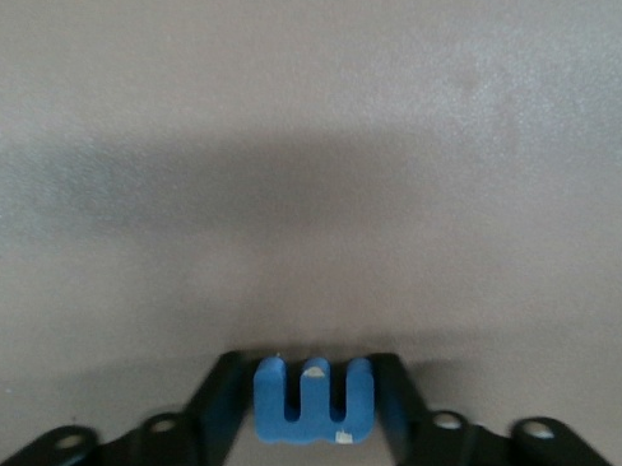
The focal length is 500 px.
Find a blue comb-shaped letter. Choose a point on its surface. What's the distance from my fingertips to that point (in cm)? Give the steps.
Where the fingertips would meet: at (310, 376), depth ≈ 16.4 cm
Blue comb-shaped letter: at (279, 423), depth ≈ 14.8 cm
Forward = object depth - fingertip depth = 14.8 - 16.4 = -1.6 cm
Right of the fingertips ≈ -0.8 cm
Down from the fingertips ≈ 0.9 cm
Straight-line distance = √(forward² + right² + down²) = √((-1.6)² + (-0.8)² + 0.9²) = 2.0 cm
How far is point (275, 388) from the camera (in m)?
0.147
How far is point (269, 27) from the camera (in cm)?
14.5
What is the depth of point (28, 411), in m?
0.160
